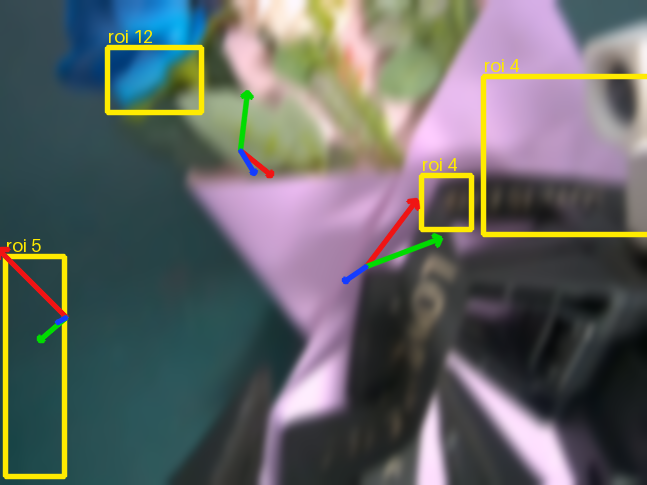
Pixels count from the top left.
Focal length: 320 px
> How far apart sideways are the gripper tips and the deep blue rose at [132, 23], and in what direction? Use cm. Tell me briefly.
9.2 centimetres left, approximately.
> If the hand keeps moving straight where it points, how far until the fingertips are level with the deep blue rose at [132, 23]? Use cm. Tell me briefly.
9.4 centimetres.
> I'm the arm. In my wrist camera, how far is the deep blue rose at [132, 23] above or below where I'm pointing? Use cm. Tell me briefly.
Looks like 9.2 centimetres up.
